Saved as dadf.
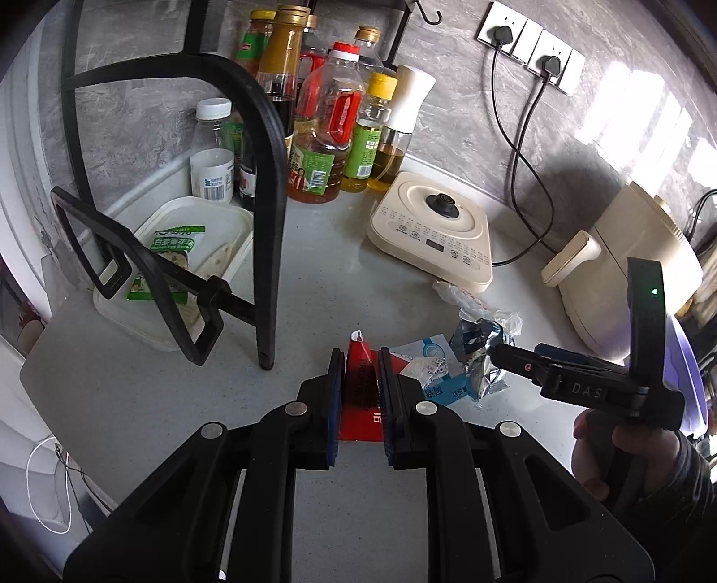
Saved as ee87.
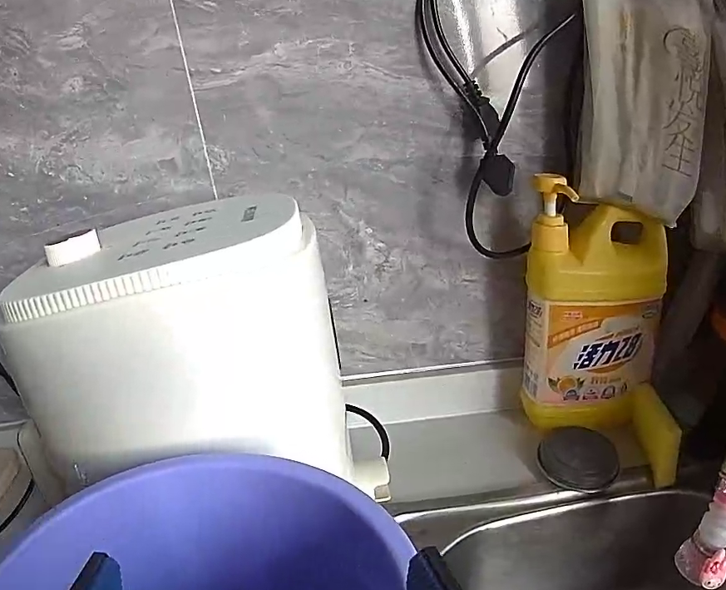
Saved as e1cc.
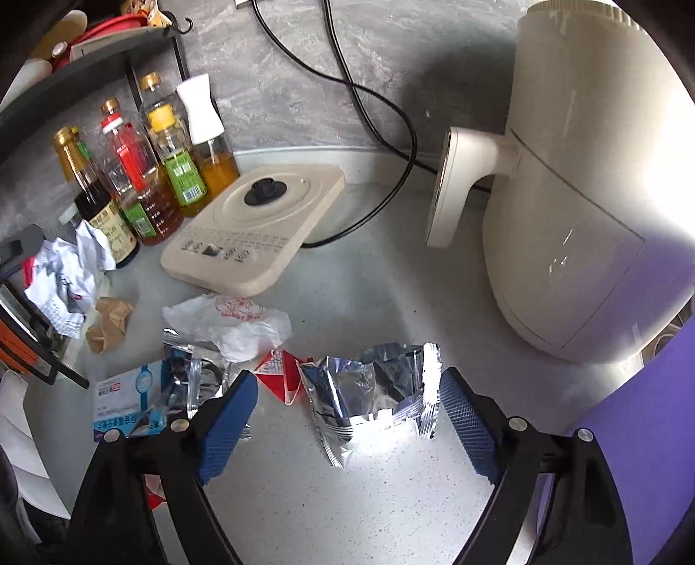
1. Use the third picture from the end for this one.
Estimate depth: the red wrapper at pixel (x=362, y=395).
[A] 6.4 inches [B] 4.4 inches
B
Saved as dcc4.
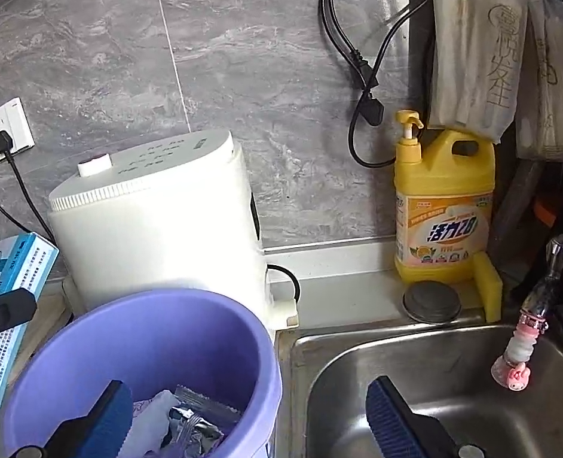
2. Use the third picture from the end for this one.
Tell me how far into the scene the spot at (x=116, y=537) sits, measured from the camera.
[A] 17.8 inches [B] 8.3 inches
B
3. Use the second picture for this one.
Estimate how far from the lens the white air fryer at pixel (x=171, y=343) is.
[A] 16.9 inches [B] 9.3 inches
B
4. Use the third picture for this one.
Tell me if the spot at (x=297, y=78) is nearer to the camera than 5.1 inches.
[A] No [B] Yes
A
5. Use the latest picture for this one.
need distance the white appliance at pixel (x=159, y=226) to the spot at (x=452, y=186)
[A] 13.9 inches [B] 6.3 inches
A
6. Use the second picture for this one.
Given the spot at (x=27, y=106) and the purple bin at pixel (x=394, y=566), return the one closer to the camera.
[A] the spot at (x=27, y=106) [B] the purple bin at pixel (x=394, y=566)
B
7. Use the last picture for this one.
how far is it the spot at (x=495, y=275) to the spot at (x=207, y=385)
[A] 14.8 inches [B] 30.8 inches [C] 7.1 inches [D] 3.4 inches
A
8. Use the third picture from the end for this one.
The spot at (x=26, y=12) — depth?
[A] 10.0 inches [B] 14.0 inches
B
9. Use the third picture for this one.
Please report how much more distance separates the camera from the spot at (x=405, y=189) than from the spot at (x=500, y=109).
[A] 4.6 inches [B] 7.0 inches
A
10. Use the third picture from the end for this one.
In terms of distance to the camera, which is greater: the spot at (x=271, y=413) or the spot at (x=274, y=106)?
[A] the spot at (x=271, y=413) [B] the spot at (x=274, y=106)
B
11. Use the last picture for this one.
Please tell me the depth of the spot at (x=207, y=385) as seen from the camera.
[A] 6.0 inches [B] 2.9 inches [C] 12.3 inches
C
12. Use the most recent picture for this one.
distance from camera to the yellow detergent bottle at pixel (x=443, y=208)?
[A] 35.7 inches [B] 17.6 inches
B
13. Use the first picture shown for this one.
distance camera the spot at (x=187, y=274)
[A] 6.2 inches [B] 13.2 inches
A
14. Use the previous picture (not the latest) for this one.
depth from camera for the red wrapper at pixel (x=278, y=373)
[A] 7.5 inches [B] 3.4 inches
A
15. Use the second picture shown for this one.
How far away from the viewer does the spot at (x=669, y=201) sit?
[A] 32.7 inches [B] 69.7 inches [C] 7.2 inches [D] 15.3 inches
D
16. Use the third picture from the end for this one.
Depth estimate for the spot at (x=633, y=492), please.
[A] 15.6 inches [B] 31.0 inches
A
